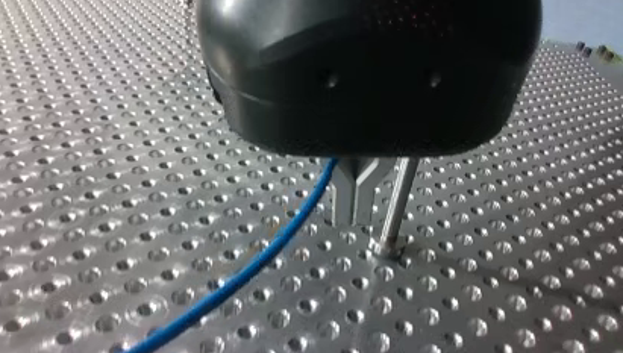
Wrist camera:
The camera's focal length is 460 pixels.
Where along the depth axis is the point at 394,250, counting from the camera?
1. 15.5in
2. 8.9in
2
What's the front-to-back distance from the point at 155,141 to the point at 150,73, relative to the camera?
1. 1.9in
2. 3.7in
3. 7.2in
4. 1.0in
2
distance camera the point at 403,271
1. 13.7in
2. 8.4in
2
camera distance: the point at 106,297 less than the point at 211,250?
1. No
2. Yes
2
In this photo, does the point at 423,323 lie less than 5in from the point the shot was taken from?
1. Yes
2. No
2
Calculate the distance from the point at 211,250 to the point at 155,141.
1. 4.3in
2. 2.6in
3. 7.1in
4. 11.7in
1
